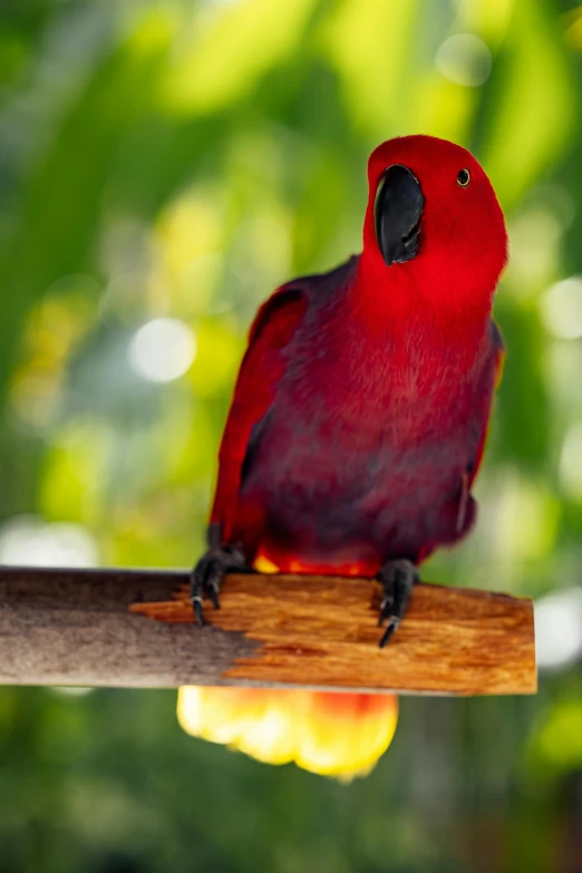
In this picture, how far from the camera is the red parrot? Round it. 63 cm.
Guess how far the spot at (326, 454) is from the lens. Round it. 67 cm.
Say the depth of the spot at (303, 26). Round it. 70 cm.
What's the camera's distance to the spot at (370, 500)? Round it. 68 cm.
